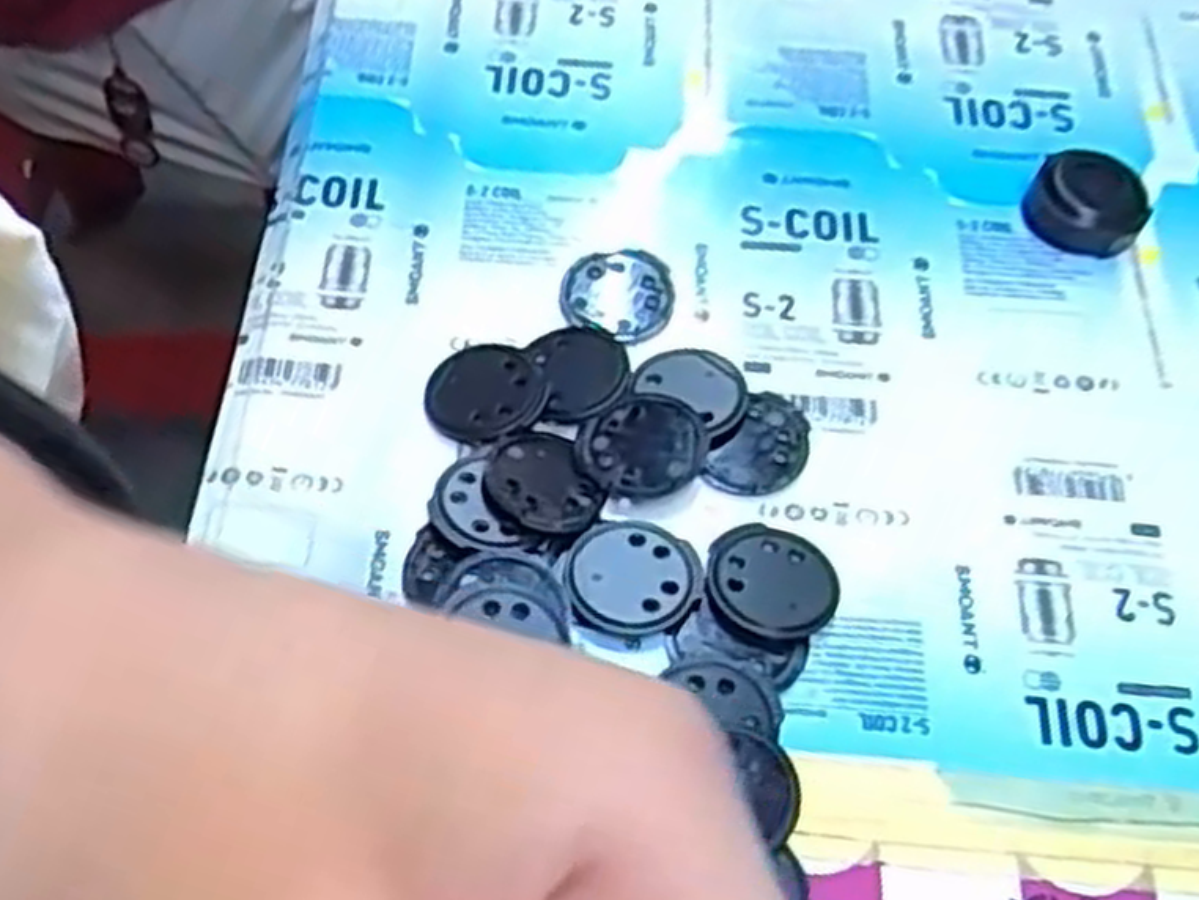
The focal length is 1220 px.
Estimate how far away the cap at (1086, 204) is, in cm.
33.6
